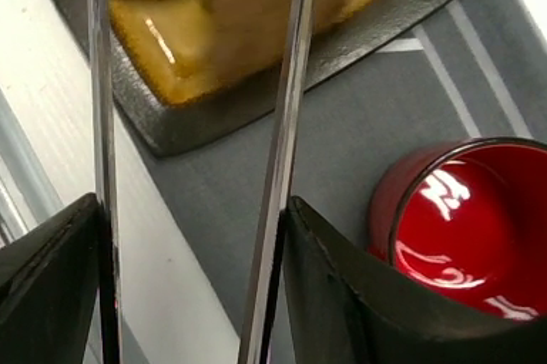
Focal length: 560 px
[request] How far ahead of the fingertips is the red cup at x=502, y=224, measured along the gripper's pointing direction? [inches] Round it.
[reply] approx. 3 in
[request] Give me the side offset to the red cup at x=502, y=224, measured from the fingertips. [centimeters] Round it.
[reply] right: 15 cm
